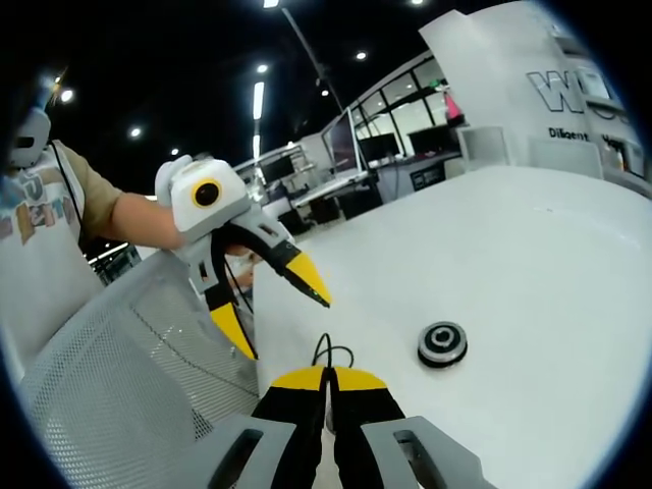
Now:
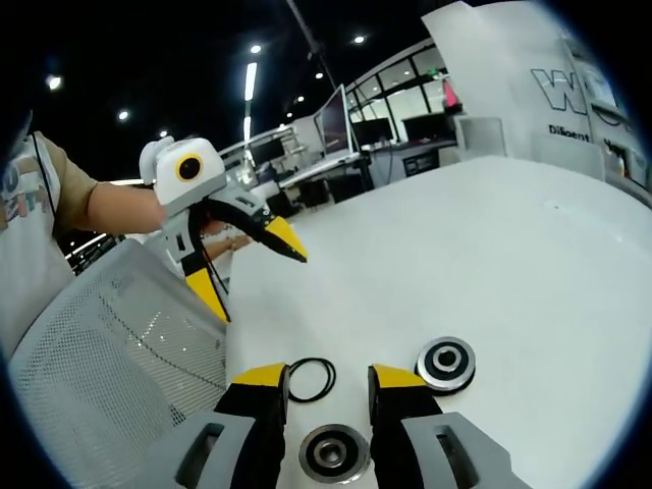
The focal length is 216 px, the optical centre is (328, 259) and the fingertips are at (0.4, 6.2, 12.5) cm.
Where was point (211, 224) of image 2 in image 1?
[235, 248]
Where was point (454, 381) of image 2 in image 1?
[449, 353]
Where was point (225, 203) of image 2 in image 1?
[248, 230]
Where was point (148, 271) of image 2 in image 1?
[175, 284]
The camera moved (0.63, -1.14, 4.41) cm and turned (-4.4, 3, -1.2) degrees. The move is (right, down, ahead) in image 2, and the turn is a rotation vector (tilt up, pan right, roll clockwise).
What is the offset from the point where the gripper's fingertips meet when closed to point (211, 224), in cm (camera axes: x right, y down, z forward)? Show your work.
In image 1: (235, 248)
Lens distortion: too large to triangulate
Estimated depth: about 22.4 cm
Right of the camera: about -13.7 cm
Down from the camera: about -4.0 cm
Offset = (right, down, depth) - fingertips = (-13.7, -4.0, 22.4) - (0.4, 6.2, 12.5) = (-14.1, -10.2, 9.9) cm
If I closed now, would that point be between the fingertips? no
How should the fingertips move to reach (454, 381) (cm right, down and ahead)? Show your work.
In image 1: (449, 353)
Lens distortion: too large to triangulate
Estimated depth: about 9.9 cm
Right of the camera: about 7.7 cm
Down from the camera: about 7.4 cm
Offset = (right, down, depth) - fingertips = (7.7, 7.4, 9.9) - (0.4, 6.2, 12.5) = (7.3, 1.2, -2.6) cm
If I closed now, would that point be between the fingertips? no
